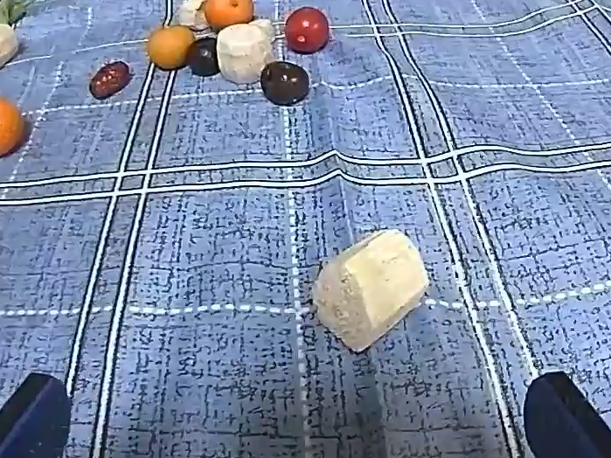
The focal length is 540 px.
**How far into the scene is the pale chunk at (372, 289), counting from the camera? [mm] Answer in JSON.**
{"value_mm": 177}

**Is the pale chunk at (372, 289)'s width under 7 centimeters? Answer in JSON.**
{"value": true}

